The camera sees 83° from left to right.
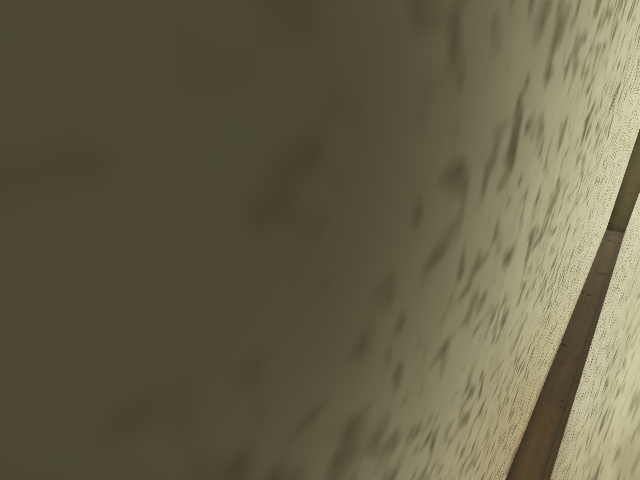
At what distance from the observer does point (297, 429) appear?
12.6 cm

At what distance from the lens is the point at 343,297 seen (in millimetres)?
126

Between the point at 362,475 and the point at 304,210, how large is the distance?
16.0cm

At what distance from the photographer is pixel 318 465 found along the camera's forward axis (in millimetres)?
146

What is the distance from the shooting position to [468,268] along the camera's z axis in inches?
9.22

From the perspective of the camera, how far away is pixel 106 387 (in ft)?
0.227

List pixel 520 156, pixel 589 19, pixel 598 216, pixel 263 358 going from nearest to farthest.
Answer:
pixel 263 358 < pixel 520 156 < pixel 589 19 < pixel 598 216

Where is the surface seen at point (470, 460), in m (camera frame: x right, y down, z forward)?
(0.201, 0.295, 0.479)

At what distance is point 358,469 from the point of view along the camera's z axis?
18.1 cm

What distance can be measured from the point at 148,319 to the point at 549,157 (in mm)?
381

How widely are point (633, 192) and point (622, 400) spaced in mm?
3116

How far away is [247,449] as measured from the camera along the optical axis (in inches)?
4.24

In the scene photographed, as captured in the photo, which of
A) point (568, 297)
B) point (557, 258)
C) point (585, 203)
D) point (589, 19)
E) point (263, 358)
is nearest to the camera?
point (263, 358)

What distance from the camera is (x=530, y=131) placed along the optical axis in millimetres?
262

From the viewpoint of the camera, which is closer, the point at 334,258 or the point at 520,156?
the point at 334,258

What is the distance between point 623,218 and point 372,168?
3577 mm

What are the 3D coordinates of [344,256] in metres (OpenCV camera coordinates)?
(0.008, 0.006, 0.120)

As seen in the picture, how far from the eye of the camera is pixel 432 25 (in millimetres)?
123

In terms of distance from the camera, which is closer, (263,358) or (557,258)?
(263,358)

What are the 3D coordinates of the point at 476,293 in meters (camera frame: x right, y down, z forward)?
(0.117, 0.040, 0.267)

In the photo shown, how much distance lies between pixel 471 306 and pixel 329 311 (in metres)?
0.183

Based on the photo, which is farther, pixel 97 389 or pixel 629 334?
pixel 629 334

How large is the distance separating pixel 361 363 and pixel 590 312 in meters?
2.464
